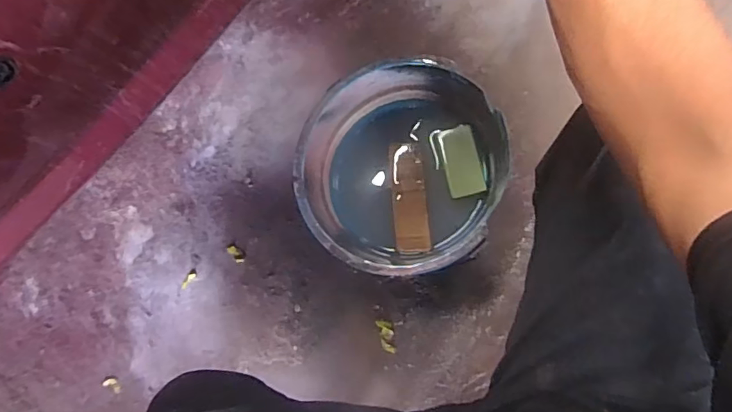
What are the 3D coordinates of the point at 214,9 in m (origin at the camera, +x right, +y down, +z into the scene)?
(-0.128, -0.166, 0.426)

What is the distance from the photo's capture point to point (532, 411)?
432 mm

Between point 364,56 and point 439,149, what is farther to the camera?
point 364,56

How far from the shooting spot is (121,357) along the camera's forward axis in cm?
85.5

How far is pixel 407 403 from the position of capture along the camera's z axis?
77.0cm

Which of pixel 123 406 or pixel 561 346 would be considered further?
pixel 123 406

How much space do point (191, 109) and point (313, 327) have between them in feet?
1.482

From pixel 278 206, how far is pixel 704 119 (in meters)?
0.685

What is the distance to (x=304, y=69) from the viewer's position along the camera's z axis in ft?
2.903

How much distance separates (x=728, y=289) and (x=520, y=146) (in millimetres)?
613

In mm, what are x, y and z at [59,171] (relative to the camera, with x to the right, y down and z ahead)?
(-256, -29, 420)

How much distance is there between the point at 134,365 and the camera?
851mm

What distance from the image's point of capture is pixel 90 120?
1.326 ft

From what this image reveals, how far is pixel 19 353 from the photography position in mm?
880

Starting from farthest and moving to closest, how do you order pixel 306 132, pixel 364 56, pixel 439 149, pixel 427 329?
pixel 364 56
pixel 427 329
pixel 439 149
pixel 306 132

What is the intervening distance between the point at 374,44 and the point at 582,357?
24.32 inches

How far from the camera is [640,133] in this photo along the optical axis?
29.6cm

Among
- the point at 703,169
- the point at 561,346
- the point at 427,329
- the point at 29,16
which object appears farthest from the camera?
the point at 427,329

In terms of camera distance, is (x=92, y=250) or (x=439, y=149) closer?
(x=439, y=149)

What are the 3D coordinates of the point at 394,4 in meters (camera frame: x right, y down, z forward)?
(0.049, -0.350, 0.874)

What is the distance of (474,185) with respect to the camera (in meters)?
0.683

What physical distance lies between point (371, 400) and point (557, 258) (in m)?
0.419

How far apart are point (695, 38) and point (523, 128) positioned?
559 mm
